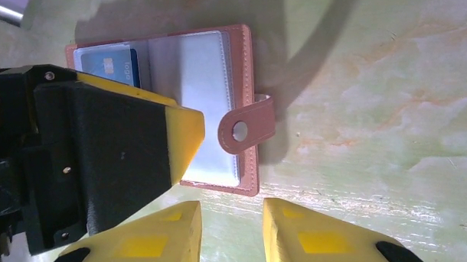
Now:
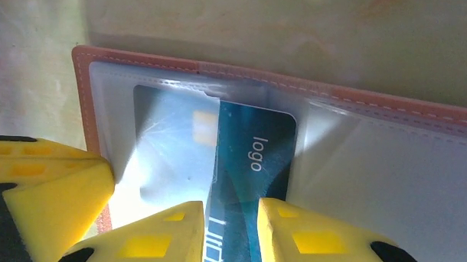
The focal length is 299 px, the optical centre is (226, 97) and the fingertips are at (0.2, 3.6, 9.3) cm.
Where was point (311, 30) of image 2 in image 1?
[169, 15]
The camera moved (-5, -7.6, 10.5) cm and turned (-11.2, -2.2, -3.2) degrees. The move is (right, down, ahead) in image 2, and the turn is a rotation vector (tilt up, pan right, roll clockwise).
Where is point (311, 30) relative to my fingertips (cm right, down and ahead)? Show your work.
In image 1: (169, 15)
Lens distortion: small
With the camera's turn undone = (169, 15) rotated by (11.2, 2.2, 3.2) degrees = (184, -55)
Disparity in x = 184 - 311 = -127 px
Pixels from centre = 184 - 226 = -42 px
Depth = (focal length × move right - pixels from centre × move ahead) / disparity = (299 × (-5) - (-42) × 10.5) / (-127) = (-1495 - (-441)) / (-127) = -1054 / (-127) = 8.3 cm
Right of the camera = (x - centre x) × depth / focal length = (311 - 226) × 8.3 / 299 = 2.4 cm
Down from the camera = (y - centre y) × depth / focal length = (30 - 97) × 8.3 / 299 = -1.9 cm
Offset = (right, down, depth) - fingertips = (2.4, -1.9, 8.3) - (0.2, 3.6, 9.3) = (2.2, -5.5, -1.0) cm
Between the fingers? no
